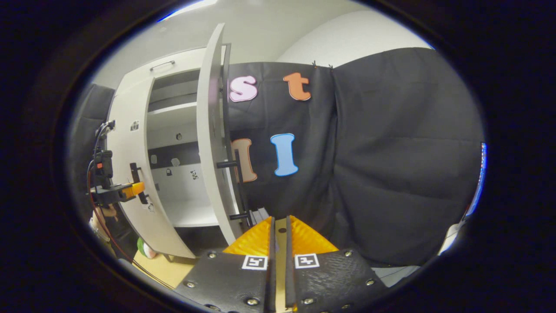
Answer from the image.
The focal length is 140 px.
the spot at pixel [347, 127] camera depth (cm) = 75.1
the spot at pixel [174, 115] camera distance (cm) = 40.2
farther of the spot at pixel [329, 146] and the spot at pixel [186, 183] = spot at pixel [329, 146]
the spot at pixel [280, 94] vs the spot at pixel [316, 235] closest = spot at pixel [316, 235]
